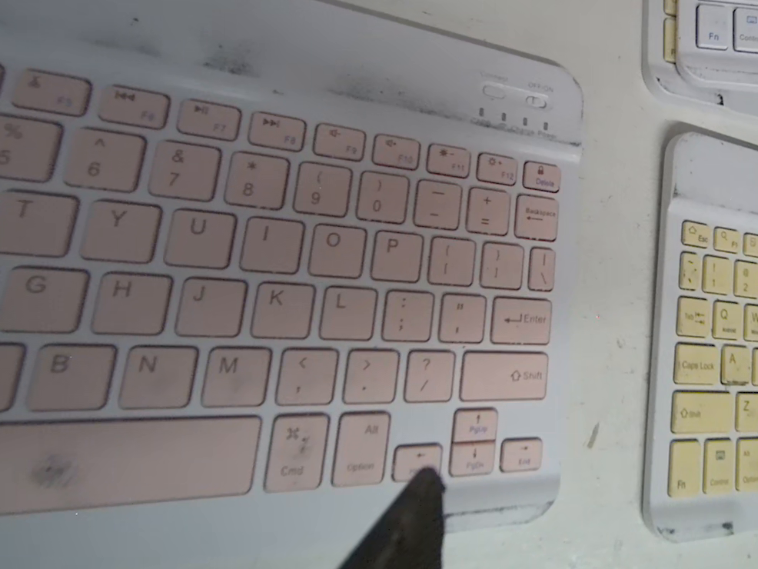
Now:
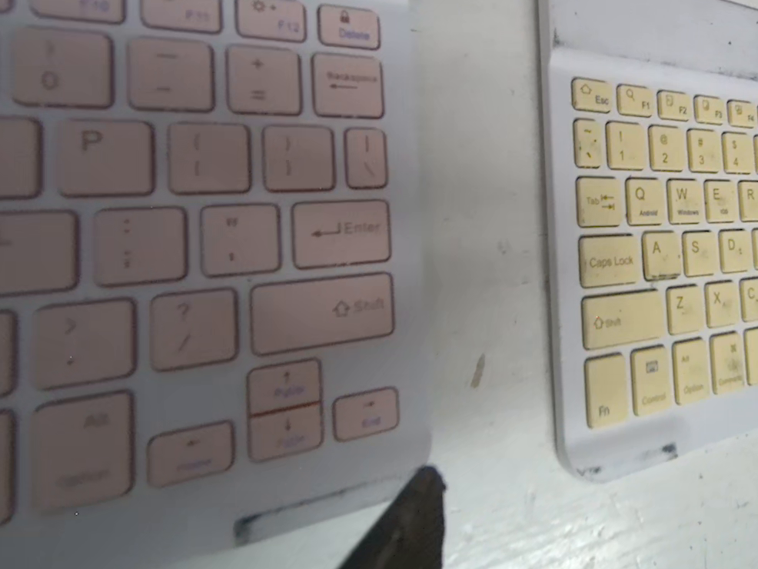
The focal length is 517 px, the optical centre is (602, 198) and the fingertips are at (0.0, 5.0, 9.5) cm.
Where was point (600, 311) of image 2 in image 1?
[685, 403]
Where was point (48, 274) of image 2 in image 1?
[359, 329]
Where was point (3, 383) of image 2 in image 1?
[328, 395]
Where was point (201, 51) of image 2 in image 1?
[456, 190]
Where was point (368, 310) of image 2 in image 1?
[531, 379]
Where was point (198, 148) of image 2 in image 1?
[448, 255]
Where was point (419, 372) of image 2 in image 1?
[556, 430]
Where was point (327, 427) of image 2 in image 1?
[496, 460]
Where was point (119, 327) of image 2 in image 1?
[390, 369]
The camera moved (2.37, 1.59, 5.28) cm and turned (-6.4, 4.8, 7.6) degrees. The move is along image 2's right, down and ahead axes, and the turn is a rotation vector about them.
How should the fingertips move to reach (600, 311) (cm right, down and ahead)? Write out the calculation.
In image 1: (685, 403)
Lens distortion: small
Without the rotation = (685, 403) rotated by (6.4, -4.8, -7.6) degrees = (660, 328)
Disparity in x = 660 - 600 = 60 px
Pixels from centre = 660 - 602 = 58 px
Depth = (focal length · move right - pixels from centre · move ahead) / disparity = (517 · 2.37 - 58 · 5.28) / 60 = (1225.29 - 306.24) / 60 = 919.05 / 60 = 15.3 cm
Right of the camera ≈ -0.1 cm
Down from the camera ≈ 3.2 cm
From the fingertips = (right, down, depth) - fingertips = (-0.1, 3.2, 15.3) - (0.0, 5.0, 9.5) = (-0.1, -1.8, 5.8) cm
Between the fingers? no
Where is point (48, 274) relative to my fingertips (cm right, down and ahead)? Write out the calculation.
In image 1: (359, 329)
Lens distortion: small
Without the rotation = (359, 329) rotated by (6.4, -4.8, -7.6) degrees = (327, 307)
Disparity in x = 327 - 48 = 279 px
Pixels from centre = 327 - 602 = -275 px
Depth = (focal length · move right - pixels from centre · move ahead) / disparity = (517 · 2.37 - (-275) · 5.28) / 279 = (1225.29 - (-1452)) / 279 = 2677.29 / 279 = 9.6 cm
Right of the camera = (x - centre x) · depth / focal length = (48 - 602) · 9.6 / 517 = -10.3 cm
Down from the camera = (y - centre y) · depth / focal length = (274 - 198) · 9.6 / 517 = 1.4 cm
From the fingertips = (right, down, depth) - fingertips = (-10.3, 1.4, 9.6) - (0.0, 5.0, 9.5) = (-10.3, -3.6, 0.1) cm
Between the fingers? no
